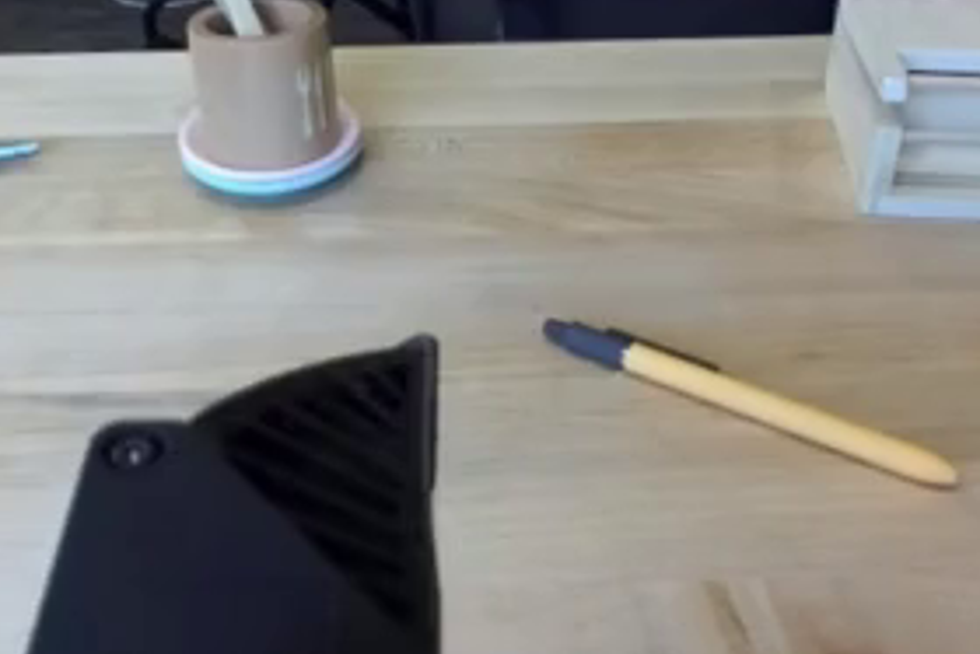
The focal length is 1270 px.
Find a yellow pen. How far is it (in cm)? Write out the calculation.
Pixel: (607, 347)
Endpoints: (544, 323), (957, 477)
Size in pixels = sqrt((957 - 544)^2 + (477 - 323)^2) = 441 px
Actual size: about 14.1 cm
Depth = focal length * actual size / size in pixels = 1270 * 14.1 / 441 = 40.6 cm
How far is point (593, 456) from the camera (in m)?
0.405
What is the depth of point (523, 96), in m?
0.589
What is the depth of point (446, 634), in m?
0.353
